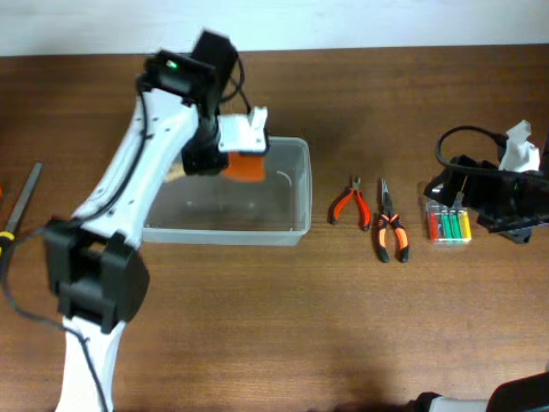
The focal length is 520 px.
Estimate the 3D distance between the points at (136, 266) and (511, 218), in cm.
45.4
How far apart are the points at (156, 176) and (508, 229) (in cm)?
45.2
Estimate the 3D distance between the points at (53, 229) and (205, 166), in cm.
29.1
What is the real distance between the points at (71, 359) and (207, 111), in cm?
33.3
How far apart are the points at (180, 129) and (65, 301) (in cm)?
22.2
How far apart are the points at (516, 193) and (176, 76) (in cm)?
41.9
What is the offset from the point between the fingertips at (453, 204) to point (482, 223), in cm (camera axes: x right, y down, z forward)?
4.1, 2.8, -0.1
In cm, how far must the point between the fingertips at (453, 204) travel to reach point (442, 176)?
7.0
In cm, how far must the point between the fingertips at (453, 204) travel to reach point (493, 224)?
9.4
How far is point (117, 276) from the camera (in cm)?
50.8
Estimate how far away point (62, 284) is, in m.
0.552
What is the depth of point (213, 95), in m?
0.613
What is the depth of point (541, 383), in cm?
42.3
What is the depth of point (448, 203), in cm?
67.2
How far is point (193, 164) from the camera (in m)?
0.755
